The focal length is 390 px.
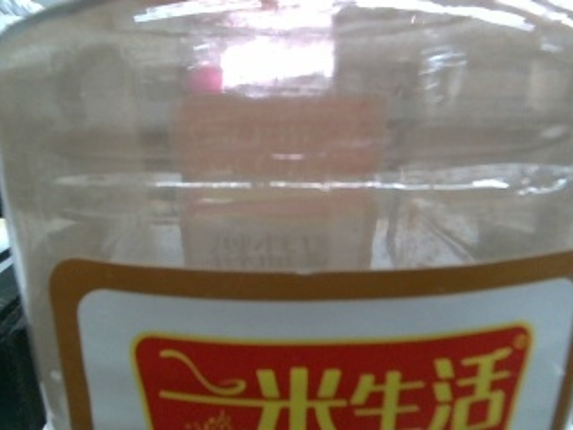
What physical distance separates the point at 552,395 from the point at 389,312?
0.073 feet

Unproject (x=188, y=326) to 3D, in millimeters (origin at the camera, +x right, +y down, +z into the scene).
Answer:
(-8, 9, 31)

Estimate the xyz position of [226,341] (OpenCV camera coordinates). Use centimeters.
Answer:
(-0.5, 1.0, 3.1)

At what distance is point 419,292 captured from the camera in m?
0.032

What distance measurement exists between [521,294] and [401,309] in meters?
0.011

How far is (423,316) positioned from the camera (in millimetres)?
32

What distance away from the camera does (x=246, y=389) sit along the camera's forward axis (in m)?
0.033

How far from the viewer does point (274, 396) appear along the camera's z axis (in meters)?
0.034

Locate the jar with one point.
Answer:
(292, 206)

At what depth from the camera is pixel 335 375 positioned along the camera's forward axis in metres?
0.033

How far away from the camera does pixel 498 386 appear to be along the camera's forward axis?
0.121ft

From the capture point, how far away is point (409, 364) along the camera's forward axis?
3.3 cm

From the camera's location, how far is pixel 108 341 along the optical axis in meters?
0.033
